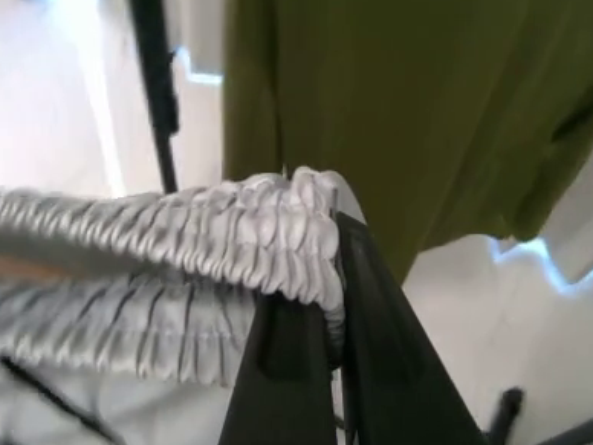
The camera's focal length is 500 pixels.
Along the viewing direction, how far away is the spot at (469,366)?
(a) 2.23 m (b) 1.09 m
b

Along the viewing direction, how far away is the spot at (68,64)?
(a) 0.69 m (b) 1.52 m
b

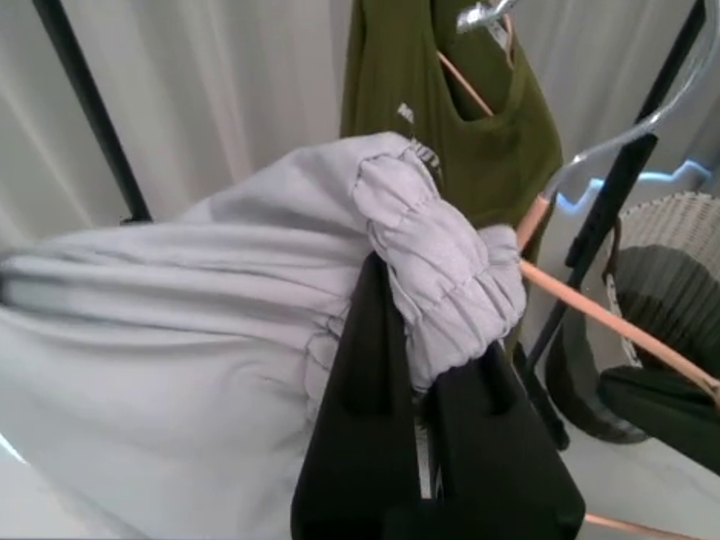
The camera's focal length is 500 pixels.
Along the viewing direction, how far away is the spot at (2,55)?
(a) 0.98 m (b) 3.90 m (c) 7.77 m (d) 1.96 m
a

Along the viewing direction, how far away is the spot at (134,46)?
(a) 2.91 m (b) 2.06 m (c) 1.03 m (d) 1.46 m
c

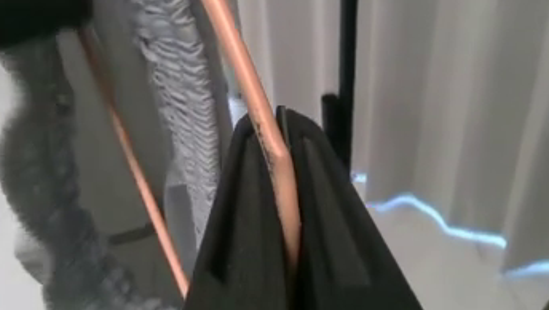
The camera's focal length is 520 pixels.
Along the viewing direction, how far away is the spot at (462,67)?
(a) 4.19 m (b) 2.30 m (c) 1.26 m (d) 0.69 m
c

Along the viewing direction, how far away is the spot at (517,122)?
(a) 1.25 m (b) 1.92 m
a

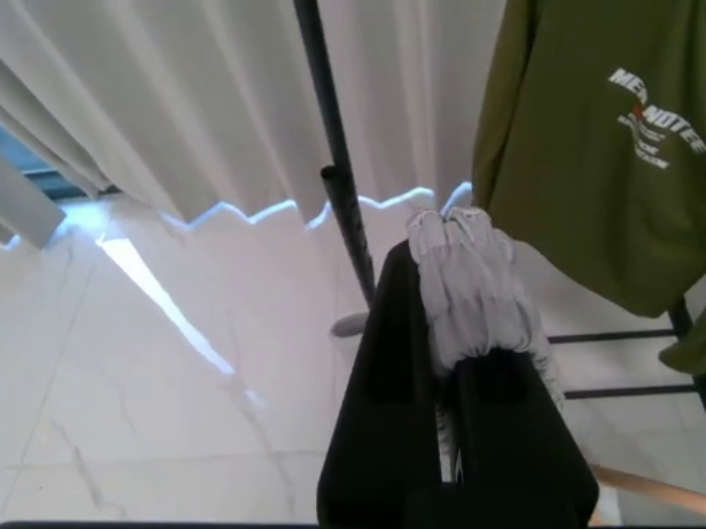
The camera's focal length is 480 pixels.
Along the viewing direction, how far away is the spot at (383,174)?
(a) 1.45 m (b) 0.66 m
a

Along the viewing direction, how far away is the spot at (584,423)?
(a) 0.62 m (b) 0.36 m (c) 1.08 m
c

